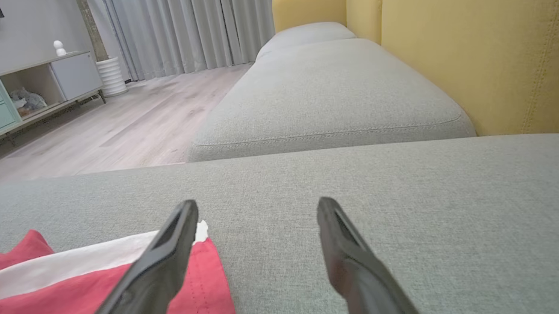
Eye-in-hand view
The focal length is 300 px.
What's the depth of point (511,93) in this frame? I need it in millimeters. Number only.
507
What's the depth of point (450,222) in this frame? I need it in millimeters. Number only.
239
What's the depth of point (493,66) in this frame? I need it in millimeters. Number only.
542
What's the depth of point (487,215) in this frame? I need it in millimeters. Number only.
242
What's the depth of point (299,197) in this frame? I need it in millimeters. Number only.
289
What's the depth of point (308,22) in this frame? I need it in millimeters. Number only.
2579
